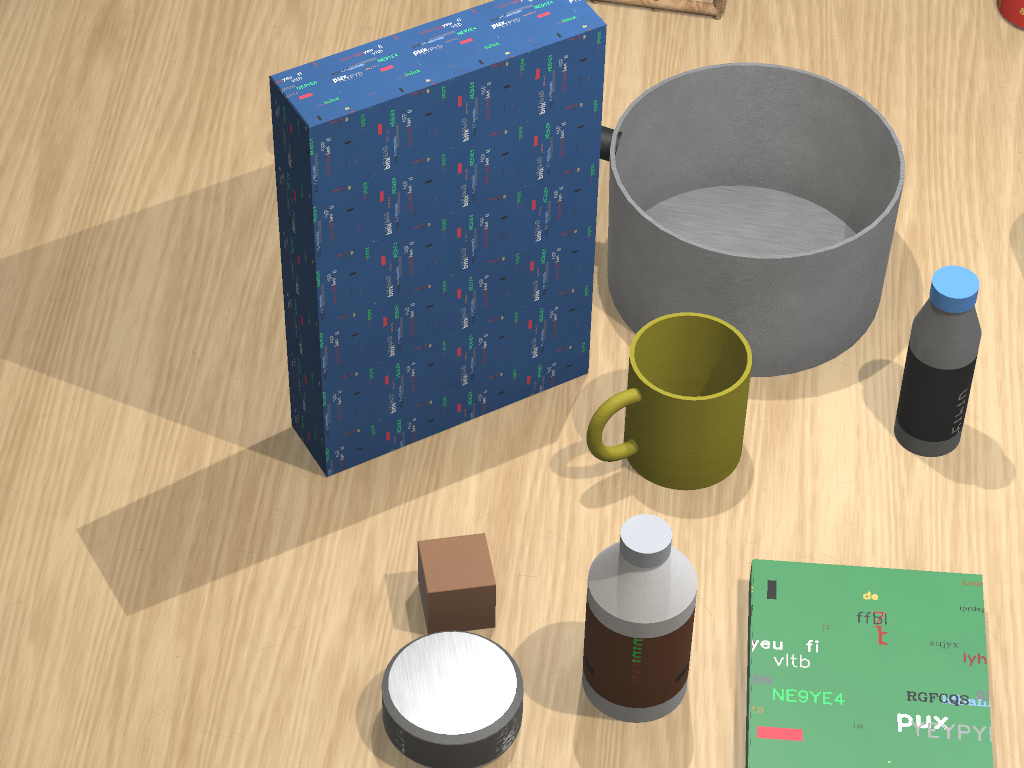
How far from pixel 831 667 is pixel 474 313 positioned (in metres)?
0.324

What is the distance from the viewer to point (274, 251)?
1.905 metres

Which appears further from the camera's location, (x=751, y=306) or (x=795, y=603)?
(x=751, y=306)

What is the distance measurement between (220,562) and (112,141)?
0.420 metres

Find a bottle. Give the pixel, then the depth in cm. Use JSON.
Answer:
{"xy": [939, 365], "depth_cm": 171.6}

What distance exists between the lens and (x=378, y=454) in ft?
5.801

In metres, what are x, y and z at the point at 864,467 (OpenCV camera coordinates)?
(0.234, 0.055, 1.771)

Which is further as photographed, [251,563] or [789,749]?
[251,563]

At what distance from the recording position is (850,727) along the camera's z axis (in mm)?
1592

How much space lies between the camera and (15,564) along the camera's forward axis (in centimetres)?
170.2

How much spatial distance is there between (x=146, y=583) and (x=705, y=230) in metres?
0.496

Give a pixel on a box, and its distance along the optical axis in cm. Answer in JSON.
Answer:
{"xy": [438, 222], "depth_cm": 164.7}

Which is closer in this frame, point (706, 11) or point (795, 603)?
point (795, 603)

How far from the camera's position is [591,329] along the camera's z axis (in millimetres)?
1856

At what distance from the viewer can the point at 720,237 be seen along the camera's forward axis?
1.917 m

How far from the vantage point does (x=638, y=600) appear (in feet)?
5.090

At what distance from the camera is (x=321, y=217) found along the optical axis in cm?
159.2

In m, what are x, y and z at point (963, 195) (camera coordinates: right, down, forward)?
(0.331, -0.138, 1.958)

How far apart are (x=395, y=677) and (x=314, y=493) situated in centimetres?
19.0
